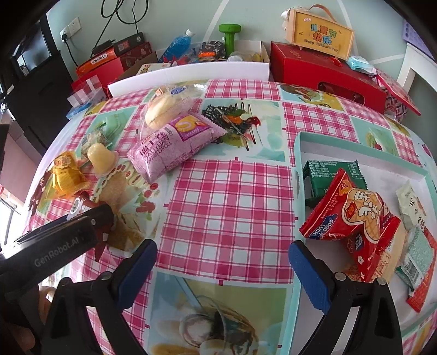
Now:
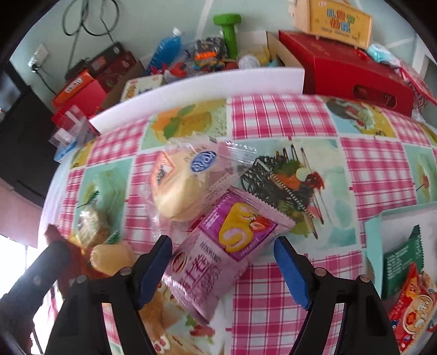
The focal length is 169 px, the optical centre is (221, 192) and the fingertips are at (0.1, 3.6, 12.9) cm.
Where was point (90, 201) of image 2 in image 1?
[98, 128]
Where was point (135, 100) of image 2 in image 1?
[145, 74]
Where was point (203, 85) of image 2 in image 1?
[195, 69]
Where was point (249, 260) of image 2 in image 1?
[191, 148]
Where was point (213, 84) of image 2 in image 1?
[203, 69]
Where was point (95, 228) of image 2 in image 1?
[97, 140]
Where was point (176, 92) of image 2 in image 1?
[176, 72]
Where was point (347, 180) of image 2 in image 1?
[282, 124]
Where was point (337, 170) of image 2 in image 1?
[274, 117]
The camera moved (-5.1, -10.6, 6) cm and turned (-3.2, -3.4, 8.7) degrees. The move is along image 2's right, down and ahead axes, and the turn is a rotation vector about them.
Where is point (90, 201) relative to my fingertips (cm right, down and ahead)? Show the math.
In image 1: (98, 128)
Lens distortion: too large to triangulate
Depth by eye ≈ 17.1 cm
Right of the camera ≈ -17.1 cm
Down from the camera ≈ 1.1 cm
Offset = (right, down, depth) - fingertips = (-17.1, 1.1, 17.1) - (0.1, 3.6, 12.9) = (-17.2, -2.5, 4.2) cm
If I closed now, would that point be between the fingertips? no
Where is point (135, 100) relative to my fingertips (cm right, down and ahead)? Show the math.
In image 1: (145, 74)
Lens distortion: too large to triangulate
Depth by eye ≈ 22.4 cm
Right of the camera ≈ -14.5 cm
Down from the camera ≈ -15.6 cm
Offset = (right, down, depth) - fingertips = (-14.5, -15.6, 22.4) - (0.1, 3.6, 12.9) = (-14.6, -19.2, 9.5) cm
If I closed now, would that point be between the fingertips? no
